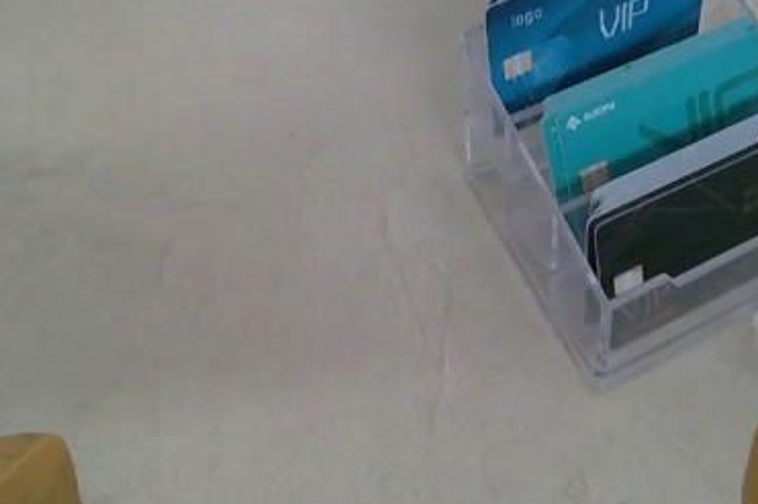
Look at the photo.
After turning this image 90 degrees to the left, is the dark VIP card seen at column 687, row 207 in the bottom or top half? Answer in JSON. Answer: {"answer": "top"}
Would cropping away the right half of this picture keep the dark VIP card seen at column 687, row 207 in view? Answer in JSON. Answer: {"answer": "no"}
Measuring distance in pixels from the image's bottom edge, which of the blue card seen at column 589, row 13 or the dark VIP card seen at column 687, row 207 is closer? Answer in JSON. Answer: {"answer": "the dark VIP card"}
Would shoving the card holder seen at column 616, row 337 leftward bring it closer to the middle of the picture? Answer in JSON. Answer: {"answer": "yes"}
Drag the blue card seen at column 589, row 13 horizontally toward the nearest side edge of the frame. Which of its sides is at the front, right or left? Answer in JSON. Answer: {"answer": "right"}
